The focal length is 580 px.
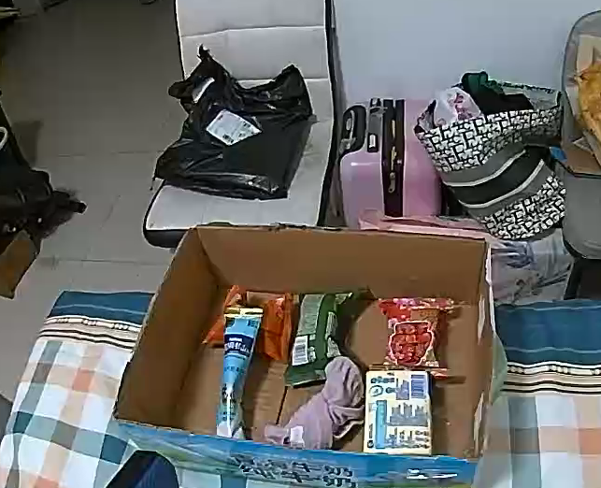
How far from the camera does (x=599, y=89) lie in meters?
1.156

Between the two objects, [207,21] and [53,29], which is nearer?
[207,21]

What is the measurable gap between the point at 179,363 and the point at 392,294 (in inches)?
10.11

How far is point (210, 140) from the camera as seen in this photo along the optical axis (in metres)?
1.390

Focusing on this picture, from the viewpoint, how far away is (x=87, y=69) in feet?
10.000

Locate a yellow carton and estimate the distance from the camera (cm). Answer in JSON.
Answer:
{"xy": [400, 410], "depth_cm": 51.5}

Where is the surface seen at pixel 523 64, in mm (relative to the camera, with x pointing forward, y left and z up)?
(1301, -532, 453)

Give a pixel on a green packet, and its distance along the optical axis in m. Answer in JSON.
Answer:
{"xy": [316, 336], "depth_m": 0.603}

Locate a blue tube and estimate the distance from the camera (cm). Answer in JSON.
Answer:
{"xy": [236, 364], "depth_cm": 58.8}

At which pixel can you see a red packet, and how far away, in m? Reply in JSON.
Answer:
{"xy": [414, 336], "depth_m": 0.597}

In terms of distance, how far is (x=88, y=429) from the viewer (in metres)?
0.605

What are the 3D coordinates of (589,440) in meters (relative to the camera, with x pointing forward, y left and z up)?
(0.502, -0.286, -0.198)

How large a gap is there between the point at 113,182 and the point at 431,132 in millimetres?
1464

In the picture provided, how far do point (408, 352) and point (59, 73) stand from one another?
316.9cm

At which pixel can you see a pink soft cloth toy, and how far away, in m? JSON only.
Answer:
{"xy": [325, 406], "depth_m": 0.546}

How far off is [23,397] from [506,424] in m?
0.577

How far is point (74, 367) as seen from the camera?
26.42 inches

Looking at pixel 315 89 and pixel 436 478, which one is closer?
pixel 436 478

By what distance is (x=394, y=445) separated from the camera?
493 mm

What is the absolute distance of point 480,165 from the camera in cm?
115.3

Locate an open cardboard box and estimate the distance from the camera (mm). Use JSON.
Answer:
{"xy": [157, 331], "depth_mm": 589}

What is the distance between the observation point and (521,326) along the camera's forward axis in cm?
62.3

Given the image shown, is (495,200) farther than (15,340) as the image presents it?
No
